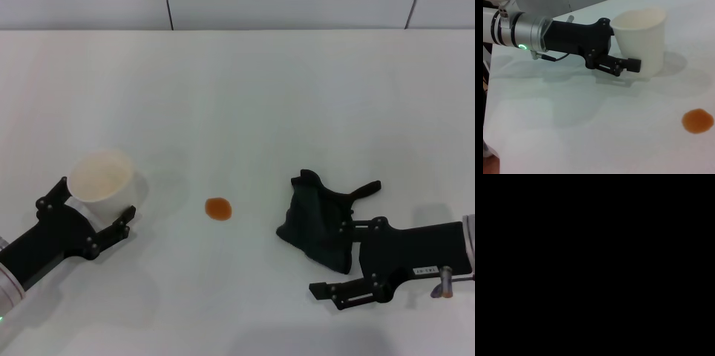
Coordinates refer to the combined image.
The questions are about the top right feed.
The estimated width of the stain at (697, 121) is 1.3 inches.
